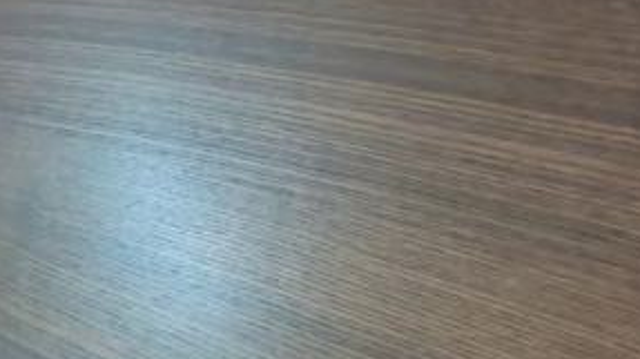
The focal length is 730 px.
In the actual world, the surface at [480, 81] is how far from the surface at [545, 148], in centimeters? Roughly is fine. 4 cm
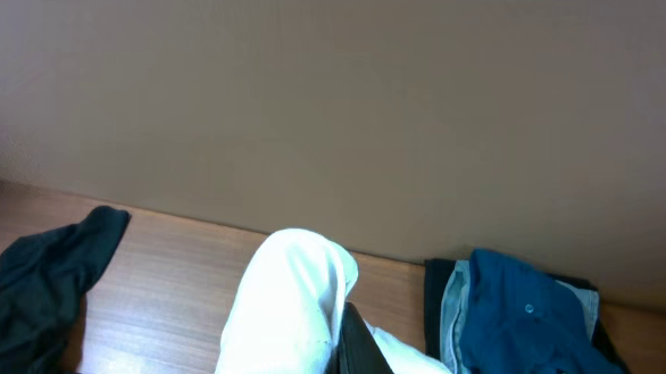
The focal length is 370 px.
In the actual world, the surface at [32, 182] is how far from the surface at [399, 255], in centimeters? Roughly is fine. 87 cm
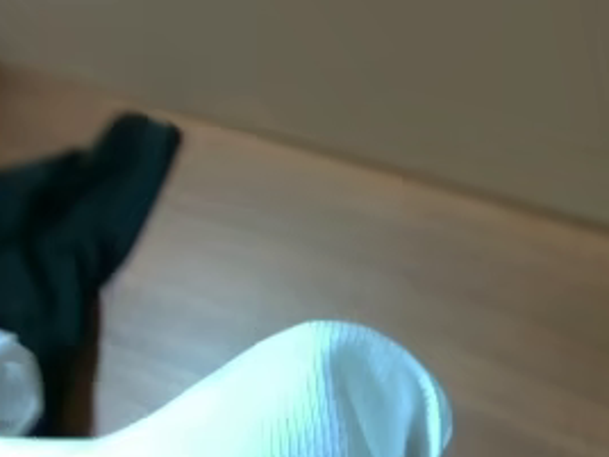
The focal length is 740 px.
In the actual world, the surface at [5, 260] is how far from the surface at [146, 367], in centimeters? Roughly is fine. 19 cm
